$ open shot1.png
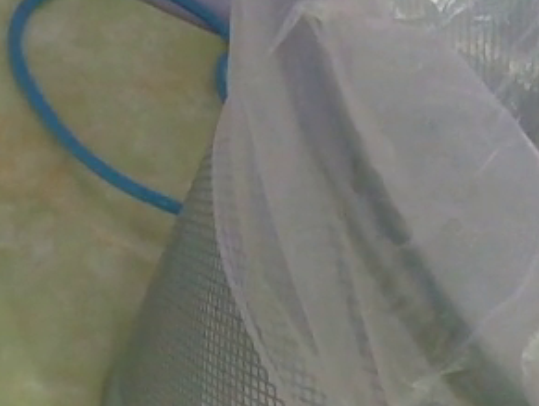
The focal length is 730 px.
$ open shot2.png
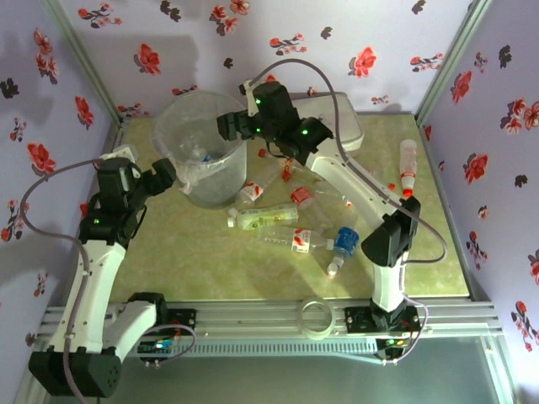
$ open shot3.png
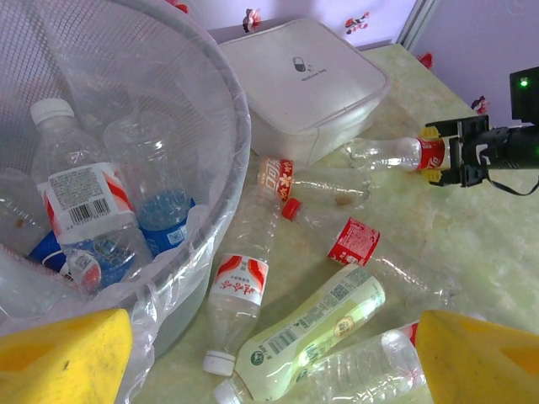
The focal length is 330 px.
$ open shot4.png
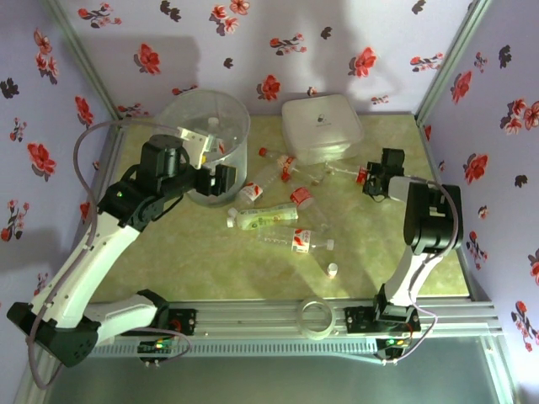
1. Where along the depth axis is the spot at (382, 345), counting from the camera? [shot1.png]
0.118 meters.
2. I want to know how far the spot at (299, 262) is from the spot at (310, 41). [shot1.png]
0.039 meters.
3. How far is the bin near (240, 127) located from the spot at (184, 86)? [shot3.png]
0.081 meters.
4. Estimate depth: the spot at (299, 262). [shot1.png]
0.131 meters.
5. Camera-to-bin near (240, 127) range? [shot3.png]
0.193 meters.
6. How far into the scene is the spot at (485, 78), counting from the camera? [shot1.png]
0.324 meters.
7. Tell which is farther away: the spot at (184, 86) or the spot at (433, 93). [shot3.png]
The spot at (433, 93).
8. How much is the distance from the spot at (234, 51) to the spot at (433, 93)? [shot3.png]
0.450 meters.
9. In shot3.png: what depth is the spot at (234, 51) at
0.530 meters.
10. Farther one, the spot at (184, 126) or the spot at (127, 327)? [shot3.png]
The spot at (184, 126).
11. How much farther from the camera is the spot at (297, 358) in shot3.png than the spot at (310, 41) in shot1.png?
0.199 meters.
